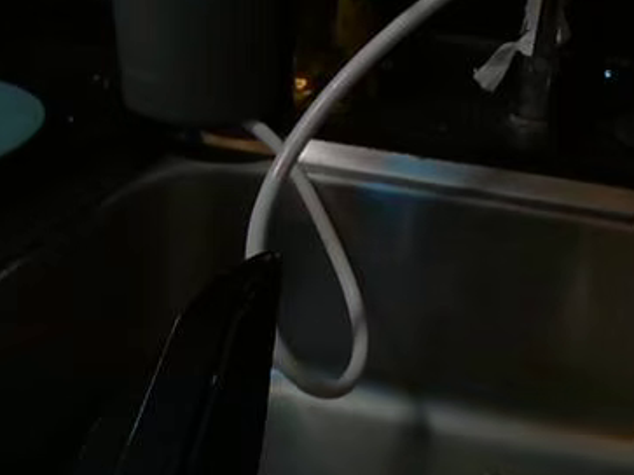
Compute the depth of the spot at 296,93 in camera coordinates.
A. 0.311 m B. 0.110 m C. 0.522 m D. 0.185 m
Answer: C
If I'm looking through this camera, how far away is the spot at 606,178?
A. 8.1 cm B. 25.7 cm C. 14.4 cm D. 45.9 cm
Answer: D
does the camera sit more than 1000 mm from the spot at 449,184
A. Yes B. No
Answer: B
